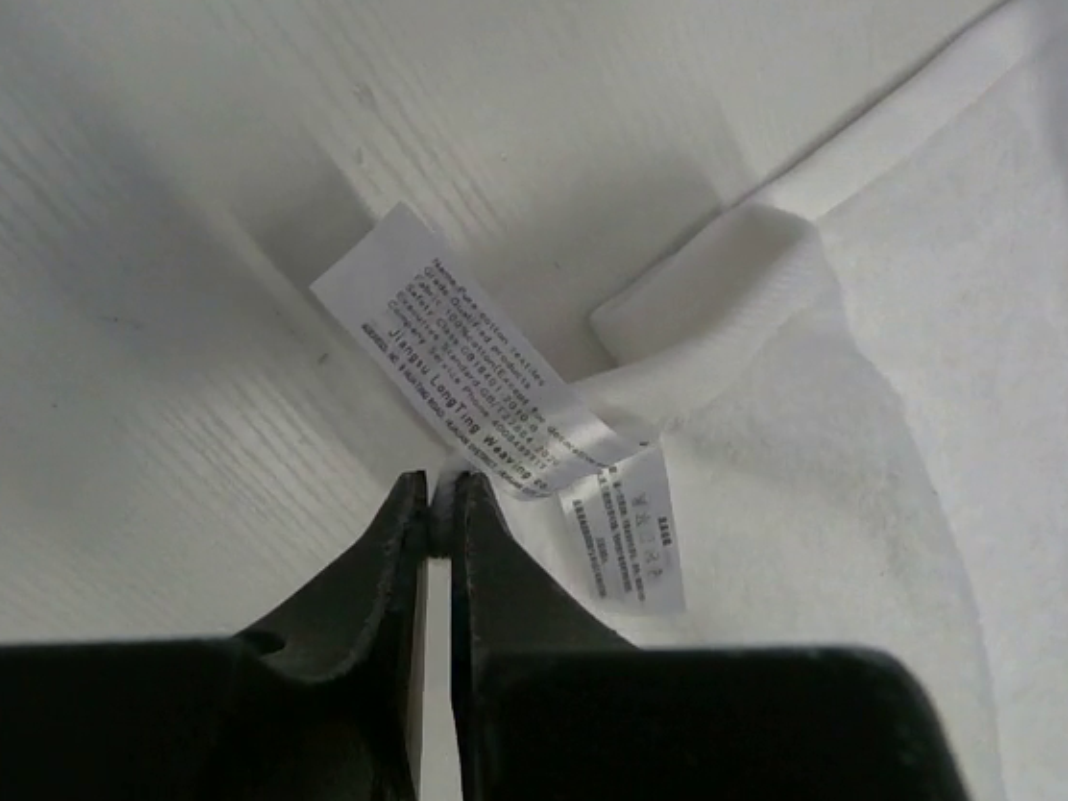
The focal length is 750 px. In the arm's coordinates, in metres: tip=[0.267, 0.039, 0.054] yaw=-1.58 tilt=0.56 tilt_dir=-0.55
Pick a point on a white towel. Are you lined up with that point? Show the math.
White towel: at (873, 458)
Where the gripper would land: (399, 394)
Offset right in the picture ~ 0.160 m
Offset up in the picture ~ -0.043 m
Picture right, in the arm's axes = (cos(yaw), sin(yaw)) = (cos(-1.58), sin(-1.58)) = (-0.009, -1.000)
Picture up, in the arm's axes = (-sin(yaw), cos(yaw)) = (1.000, -0.009)
Move = offset right * picture right + offset up * picture up = 0.160 * (-0.009, -1.000) + (-0.043) * (1.000, -0.009) = (-0.044, -0.160) m
New position = tip + move = (0.267, 0.039) + (-0.044, -0.160) = (0.223, -0.121) m
Distance to move = sqrt((-0.044)**2 + (-0.160)**2) = 0.166 m
Lined up (within 0.02 m)? 0.166 >= 0.02, so no
